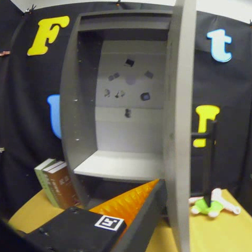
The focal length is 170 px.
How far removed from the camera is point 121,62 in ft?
2.552

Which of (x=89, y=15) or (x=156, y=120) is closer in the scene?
(x=89, y=15)

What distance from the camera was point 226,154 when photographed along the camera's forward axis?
3.059ft

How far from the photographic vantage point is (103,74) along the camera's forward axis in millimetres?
806

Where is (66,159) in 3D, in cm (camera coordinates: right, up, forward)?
(-21.9, -13.2, 57.2)

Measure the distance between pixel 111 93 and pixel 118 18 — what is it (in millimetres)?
397

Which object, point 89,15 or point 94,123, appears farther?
point 94,123

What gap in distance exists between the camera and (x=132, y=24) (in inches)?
18.98

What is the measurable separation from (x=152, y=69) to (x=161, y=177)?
526 mm

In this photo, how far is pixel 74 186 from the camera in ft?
1.963

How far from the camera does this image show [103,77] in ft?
2.652

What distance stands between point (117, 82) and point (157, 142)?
365 millimetres

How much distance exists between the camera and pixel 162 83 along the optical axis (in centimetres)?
75.3

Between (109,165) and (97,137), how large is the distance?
0.739 ft

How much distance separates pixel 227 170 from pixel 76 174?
0.899 m

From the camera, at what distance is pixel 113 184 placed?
2.883 ft

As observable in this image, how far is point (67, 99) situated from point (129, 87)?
323 millimetres

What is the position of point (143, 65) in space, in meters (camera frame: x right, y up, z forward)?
(0.066, 0.317, 0.758)

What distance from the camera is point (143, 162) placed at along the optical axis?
69.8 cm

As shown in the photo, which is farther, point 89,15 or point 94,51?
point 94,51

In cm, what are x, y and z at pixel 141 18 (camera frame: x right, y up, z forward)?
(0.9, 39.3, 46.9)
